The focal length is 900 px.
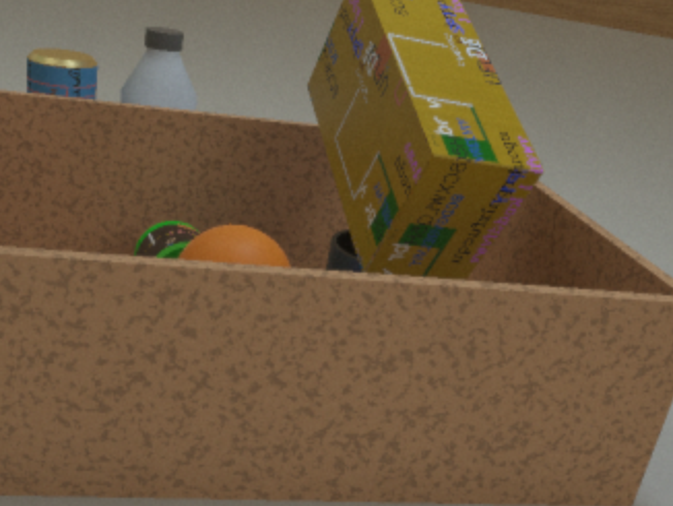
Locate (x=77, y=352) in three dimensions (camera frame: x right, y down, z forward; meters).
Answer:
(-0.112, 0.042, 0.383)

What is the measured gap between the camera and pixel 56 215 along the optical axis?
2.147 feet

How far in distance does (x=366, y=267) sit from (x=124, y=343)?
6.39 inches

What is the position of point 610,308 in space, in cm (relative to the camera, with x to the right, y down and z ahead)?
(12.9, 2.7, 43.3)

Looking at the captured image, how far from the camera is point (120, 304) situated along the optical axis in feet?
1.244

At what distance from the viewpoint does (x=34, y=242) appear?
2.159 ft

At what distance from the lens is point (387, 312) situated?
0.408 meters

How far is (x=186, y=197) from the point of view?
0.671 m

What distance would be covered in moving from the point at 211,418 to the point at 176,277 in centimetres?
7.2

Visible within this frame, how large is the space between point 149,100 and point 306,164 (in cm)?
13.7

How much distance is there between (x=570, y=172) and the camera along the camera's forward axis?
48.09 inches

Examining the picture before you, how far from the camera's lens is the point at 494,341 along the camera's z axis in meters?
0.426

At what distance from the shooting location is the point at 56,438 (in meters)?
0.396

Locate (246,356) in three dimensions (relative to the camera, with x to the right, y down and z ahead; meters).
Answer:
(-0.040, 0.046, 0.401)

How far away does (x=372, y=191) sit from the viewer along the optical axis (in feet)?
1.658
